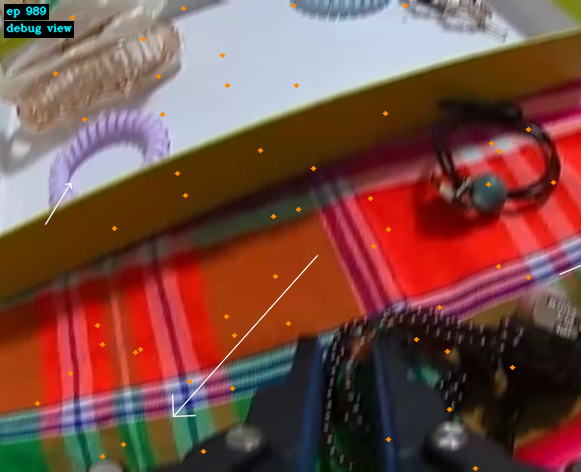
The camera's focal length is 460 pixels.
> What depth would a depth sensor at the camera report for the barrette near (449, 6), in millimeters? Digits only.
206
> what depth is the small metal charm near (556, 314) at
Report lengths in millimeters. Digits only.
107
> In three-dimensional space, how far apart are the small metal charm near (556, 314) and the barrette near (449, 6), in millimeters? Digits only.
173
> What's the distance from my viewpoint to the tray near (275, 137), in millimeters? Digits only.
138
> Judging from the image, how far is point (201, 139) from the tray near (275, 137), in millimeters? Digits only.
49
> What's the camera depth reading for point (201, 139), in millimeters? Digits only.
175
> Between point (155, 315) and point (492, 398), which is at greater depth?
point (155, 315)
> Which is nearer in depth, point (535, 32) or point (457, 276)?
point (457, 276)
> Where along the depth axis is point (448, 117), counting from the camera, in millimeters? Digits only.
159
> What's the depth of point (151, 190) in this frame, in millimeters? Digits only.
135
